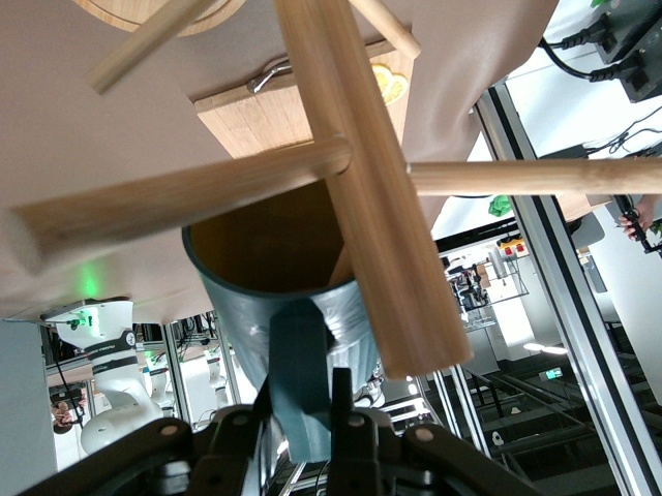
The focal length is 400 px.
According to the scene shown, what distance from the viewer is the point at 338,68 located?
115 millimetres

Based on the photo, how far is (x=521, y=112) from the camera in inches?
27.47

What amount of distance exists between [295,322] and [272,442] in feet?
0.140

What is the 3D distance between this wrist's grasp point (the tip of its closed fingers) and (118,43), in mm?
327

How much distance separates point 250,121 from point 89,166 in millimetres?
205

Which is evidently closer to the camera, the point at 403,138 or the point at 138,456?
the point at 138,456

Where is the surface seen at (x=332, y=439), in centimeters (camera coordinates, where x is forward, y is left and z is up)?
(11.0, 0.0, -5.2)

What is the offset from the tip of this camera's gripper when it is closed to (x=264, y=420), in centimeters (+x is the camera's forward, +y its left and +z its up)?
(-4.2, 1.1, 1.1)

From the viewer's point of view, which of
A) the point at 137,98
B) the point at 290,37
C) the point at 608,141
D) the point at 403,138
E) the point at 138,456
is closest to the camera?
the point at 138,456

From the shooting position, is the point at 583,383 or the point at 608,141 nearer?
the point at 583,383

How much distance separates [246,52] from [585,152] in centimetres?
96.7

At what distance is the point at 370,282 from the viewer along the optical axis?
0.107m

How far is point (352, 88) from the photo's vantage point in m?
0.114

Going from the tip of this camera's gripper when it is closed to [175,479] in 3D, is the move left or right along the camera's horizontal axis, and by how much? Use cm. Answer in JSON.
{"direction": "left", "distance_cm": 3.2}

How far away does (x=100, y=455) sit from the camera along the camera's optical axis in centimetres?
10.0

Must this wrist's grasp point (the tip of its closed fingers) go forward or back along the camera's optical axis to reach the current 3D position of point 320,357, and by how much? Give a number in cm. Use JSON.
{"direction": "back", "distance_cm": 4.5}

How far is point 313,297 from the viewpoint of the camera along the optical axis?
121mm

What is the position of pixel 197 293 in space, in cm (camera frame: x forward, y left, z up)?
(136.3, 46.7, -14.1)

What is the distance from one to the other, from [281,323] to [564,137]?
0.977 m

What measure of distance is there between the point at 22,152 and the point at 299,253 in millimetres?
394

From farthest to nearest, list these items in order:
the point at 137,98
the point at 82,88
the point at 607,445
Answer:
the point at 607,445, the point at 137,98, the point at 82,88

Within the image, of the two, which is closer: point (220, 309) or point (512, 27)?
point (220, 309)

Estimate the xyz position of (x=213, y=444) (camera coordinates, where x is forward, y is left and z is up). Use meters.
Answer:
(0.104, 0.031, -0.050)

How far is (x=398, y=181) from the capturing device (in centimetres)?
11.0

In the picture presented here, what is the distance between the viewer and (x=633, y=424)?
17.99 inches

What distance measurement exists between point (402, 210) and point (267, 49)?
0.336 meters

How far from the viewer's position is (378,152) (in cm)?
11.1
